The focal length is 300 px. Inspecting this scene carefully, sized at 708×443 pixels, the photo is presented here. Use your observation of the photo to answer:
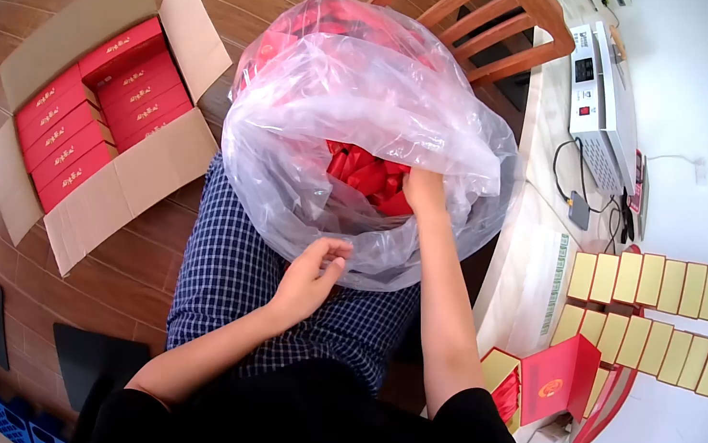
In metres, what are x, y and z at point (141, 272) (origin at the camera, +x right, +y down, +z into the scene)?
(-0.706, 0.168, 0.789)

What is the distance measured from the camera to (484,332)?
0.446 metres

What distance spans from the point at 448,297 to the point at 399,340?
247mm

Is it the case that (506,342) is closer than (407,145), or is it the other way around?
(407,145)

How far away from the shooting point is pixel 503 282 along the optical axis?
446 millimetres

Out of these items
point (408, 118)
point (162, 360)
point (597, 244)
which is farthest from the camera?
point (597, 244)

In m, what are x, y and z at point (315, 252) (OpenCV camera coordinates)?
(-0.048, 0.039, 0.368)

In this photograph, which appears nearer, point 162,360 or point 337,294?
point 162,360

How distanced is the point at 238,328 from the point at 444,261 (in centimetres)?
28.2

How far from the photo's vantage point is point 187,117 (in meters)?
0.608

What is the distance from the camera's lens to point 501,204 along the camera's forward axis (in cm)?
49.7

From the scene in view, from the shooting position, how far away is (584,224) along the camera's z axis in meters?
0.627

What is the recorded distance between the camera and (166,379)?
0.826ft

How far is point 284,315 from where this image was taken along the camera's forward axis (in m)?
0.326

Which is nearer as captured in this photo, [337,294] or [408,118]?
[408,118]

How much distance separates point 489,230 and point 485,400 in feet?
0.993

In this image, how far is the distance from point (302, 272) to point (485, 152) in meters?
0.312

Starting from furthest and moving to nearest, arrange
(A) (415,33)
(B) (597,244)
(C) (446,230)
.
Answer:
(B) (597,244) > (A) (415,33) > (C) (446,230)

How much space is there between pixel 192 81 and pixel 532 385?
993mm

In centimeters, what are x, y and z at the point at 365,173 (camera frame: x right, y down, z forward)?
(2.2, -9.1, 55.2)

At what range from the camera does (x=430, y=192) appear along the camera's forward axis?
44.0 cm

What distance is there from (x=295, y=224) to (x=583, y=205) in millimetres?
726

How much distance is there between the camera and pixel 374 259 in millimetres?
494
